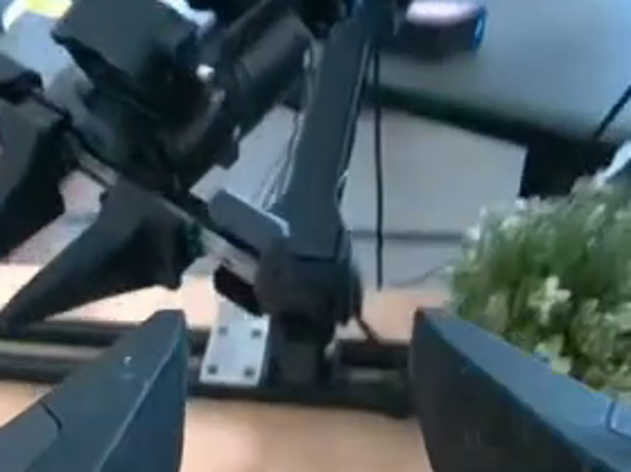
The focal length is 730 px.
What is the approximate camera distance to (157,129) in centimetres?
30.6

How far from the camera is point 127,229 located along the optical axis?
0.298 meters

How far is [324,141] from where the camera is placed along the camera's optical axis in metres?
0.557

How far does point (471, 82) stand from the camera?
857 millimetres

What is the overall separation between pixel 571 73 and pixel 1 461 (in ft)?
2.987

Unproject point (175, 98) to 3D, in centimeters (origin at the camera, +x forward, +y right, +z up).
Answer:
(29.1, -5.7, 5.6)

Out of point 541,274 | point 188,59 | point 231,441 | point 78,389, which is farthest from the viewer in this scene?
point 231,441

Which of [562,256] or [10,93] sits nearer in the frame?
[10,93]

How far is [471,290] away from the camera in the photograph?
0.441 m

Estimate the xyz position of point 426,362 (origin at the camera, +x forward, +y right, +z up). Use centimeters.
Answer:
(10.1, 1.4, -1.7)

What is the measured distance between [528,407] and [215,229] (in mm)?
257

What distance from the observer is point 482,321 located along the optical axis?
0.430 meters

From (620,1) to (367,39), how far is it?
0.743 meters

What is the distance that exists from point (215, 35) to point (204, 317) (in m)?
0.418

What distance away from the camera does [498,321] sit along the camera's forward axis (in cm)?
42.4

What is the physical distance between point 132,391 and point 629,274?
386mm

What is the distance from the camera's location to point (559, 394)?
8.1cm

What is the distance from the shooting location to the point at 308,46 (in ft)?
1.167

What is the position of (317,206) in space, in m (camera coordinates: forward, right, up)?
(0.548, 0.000, 0.022)

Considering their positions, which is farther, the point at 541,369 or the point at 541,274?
the point at 541,274

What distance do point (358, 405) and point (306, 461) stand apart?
7.0cm

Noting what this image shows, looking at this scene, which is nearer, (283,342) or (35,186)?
(35,186)

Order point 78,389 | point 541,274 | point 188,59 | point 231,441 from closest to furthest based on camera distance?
point 78,389 < point 188,59 < point 541,274 < point 231,441
